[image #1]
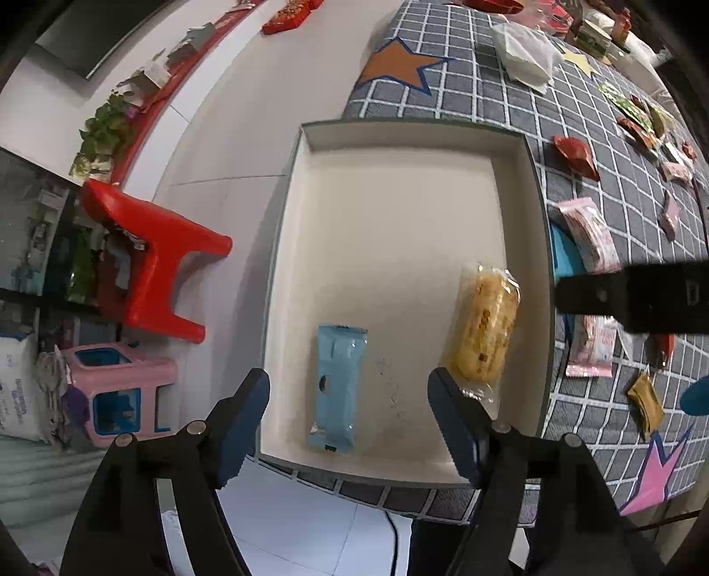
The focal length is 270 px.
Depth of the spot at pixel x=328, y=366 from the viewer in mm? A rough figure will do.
Roughly 189 millimetres from the viewpoint.
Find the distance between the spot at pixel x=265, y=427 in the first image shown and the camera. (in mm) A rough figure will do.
It's roughly 182 millimetres from the lens.
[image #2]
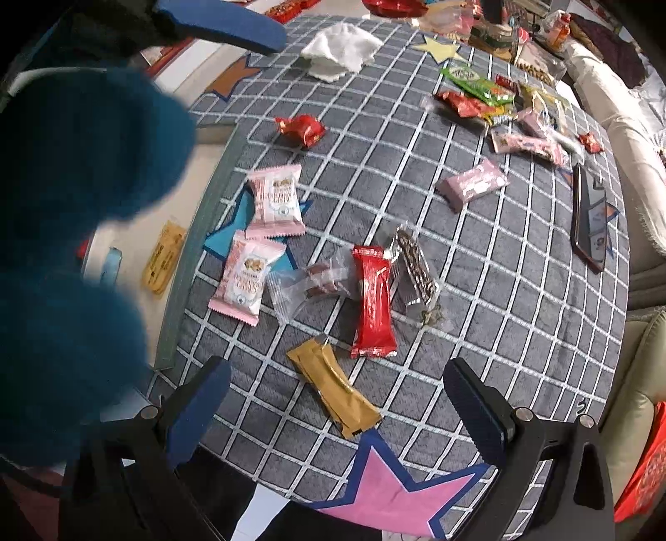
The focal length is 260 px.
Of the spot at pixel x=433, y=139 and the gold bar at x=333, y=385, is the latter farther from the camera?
No.
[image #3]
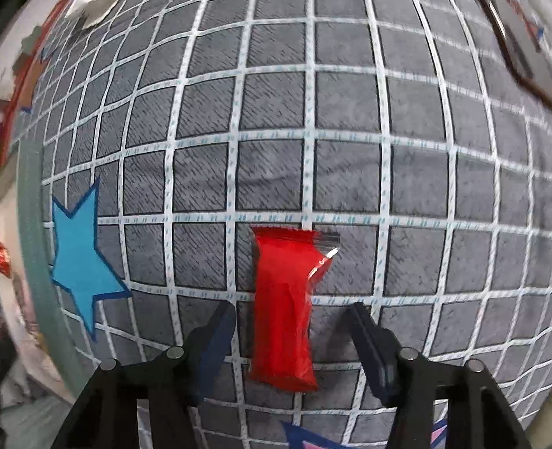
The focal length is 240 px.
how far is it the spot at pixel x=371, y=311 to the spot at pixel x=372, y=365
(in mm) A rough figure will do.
About 39 millimetres.
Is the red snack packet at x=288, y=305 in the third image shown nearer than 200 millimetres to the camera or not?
Yes.
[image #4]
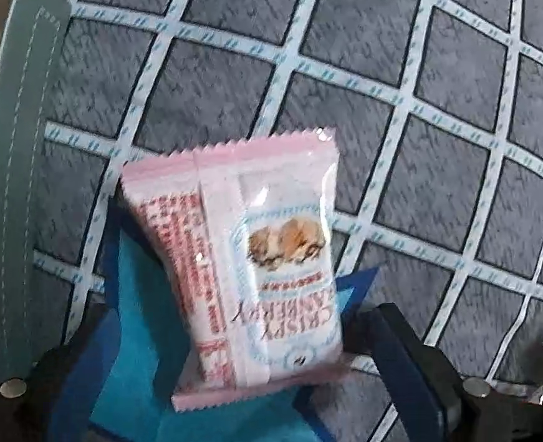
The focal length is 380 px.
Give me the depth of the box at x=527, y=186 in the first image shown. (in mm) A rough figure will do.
Close to 173 millimetres.
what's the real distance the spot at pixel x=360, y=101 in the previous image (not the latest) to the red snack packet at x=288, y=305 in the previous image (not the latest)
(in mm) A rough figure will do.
Somewhere around 97 millimetres.
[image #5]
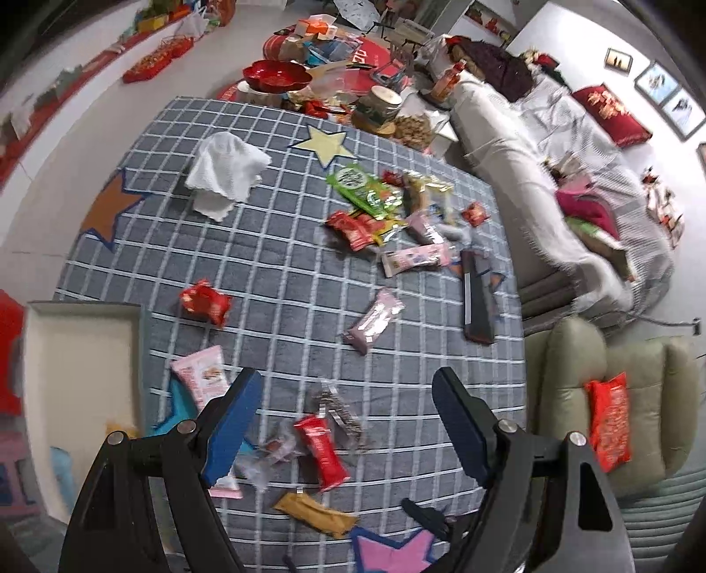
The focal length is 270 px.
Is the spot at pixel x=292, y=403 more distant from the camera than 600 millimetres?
No.
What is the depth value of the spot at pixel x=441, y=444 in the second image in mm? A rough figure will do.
The depth is 193 millimetres.
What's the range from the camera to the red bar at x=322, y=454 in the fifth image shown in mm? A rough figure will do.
Roughly 247 millimetres from the viewpoint.
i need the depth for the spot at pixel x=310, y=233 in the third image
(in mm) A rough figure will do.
Approximately 101 millimetres.
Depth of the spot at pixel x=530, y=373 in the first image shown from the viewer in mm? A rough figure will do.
I'd estimate 166 millimetres.
